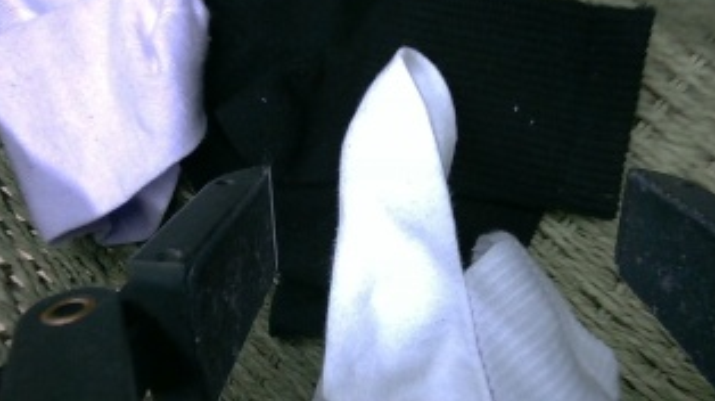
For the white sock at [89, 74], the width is 7.6 cm.
